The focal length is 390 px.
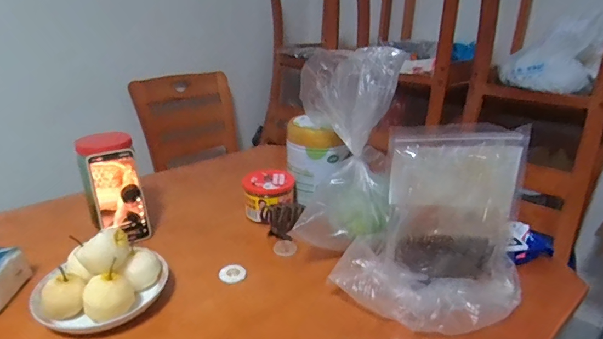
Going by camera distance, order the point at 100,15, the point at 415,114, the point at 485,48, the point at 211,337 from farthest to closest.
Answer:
the point at 100,15 > the point at 415,114 > the point at 485,48 > the point at 211,337

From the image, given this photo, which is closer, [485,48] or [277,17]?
[485,48]

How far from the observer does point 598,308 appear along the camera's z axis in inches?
54.37

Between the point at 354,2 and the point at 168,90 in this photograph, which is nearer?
the point at 354,2

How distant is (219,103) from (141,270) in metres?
1.127

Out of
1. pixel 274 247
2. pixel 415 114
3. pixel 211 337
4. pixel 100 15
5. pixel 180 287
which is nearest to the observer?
pixel 211 337

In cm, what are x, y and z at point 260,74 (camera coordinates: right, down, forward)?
(-21.2, -48.4, 201.7)

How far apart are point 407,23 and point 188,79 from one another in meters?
0.887

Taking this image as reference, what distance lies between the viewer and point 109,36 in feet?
5.780

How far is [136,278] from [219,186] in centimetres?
38.4

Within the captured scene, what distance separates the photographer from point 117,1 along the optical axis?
1750 millimetres

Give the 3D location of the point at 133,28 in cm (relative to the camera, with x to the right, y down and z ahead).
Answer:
(-77.9, -65.4, 182.7)

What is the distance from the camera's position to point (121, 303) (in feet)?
1.679

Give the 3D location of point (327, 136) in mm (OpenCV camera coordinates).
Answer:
(49, -61, 735)

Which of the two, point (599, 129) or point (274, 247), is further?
point (599, 129)

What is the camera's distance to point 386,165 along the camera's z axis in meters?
0.644

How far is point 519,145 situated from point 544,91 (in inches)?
25.27

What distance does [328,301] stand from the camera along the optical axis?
561mm

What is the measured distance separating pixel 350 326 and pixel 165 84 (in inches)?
51.82

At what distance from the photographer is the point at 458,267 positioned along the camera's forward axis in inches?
22.14

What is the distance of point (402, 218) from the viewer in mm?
578

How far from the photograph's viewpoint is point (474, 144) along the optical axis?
53.7 centimetres

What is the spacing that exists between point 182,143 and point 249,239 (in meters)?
1.024
